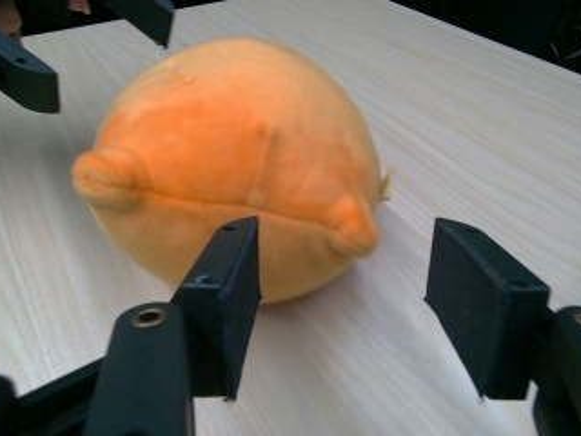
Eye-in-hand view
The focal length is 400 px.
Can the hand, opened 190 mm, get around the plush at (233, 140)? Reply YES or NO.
YES
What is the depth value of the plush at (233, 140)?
132 mm
